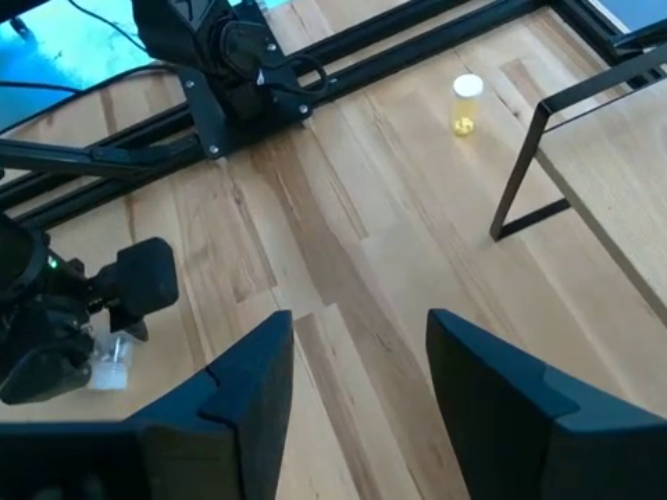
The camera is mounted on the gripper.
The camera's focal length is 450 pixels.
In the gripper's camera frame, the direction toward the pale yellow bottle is up.
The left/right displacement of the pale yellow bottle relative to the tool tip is 12 cm right.
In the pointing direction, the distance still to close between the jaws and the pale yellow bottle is 35 cm.
